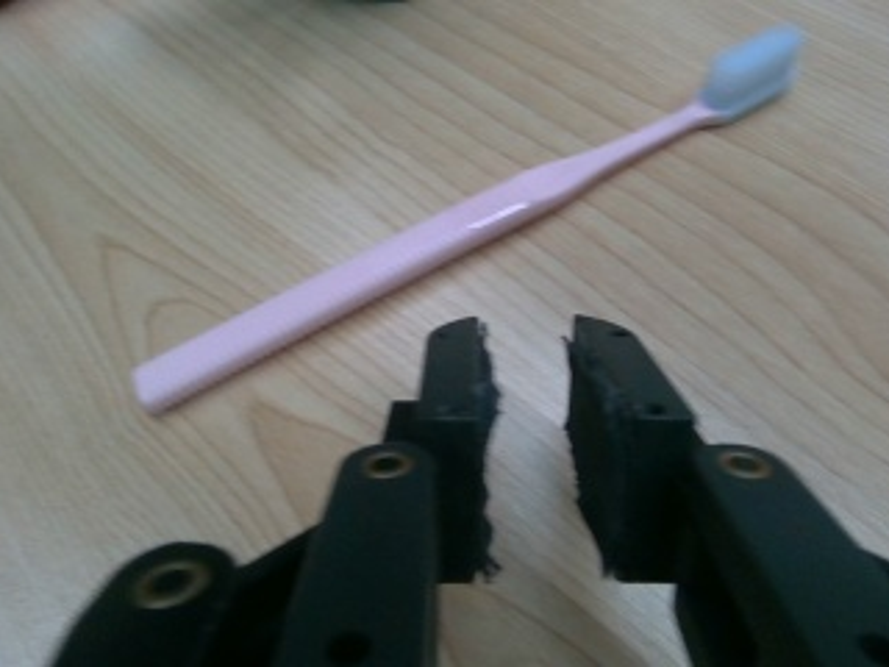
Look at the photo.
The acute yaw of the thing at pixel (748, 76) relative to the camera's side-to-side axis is 28 deg.
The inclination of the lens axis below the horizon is 62 deg.
